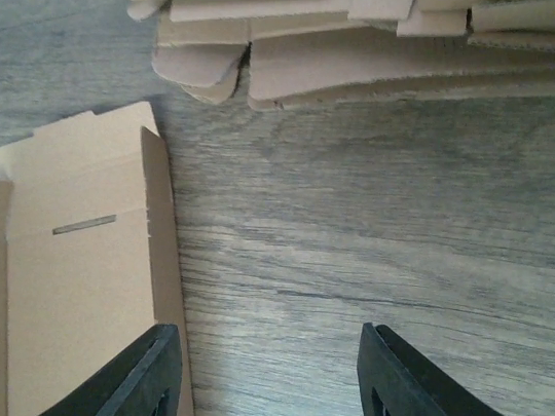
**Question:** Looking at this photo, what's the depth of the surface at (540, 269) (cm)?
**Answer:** 17.7 centimetres

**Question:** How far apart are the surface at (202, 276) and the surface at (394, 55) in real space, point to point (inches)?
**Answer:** 5.8 inches

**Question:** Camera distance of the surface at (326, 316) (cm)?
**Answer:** 20.0 centimetres

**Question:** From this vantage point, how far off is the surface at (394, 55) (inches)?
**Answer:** 6.9 inches

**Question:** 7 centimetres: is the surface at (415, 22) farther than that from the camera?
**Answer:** Yes

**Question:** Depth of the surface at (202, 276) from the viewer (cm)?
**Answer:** 22.1 centimetres

